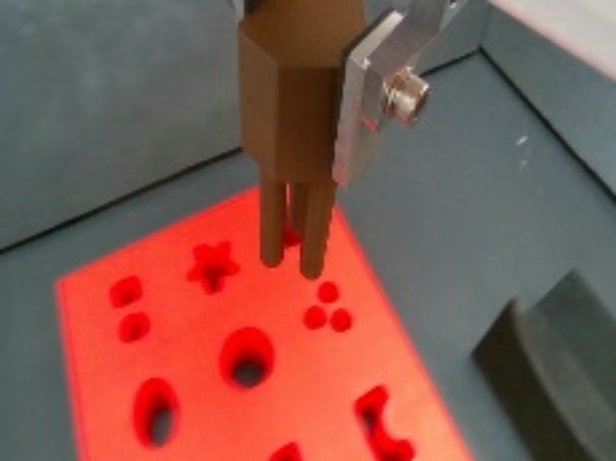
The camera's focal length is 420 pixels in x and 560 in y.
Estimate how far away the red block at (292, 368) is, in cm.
29.6
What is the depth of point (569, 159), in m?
0.474
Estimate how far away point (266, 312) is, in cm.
32.0
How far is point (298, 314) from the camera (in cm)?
32.0
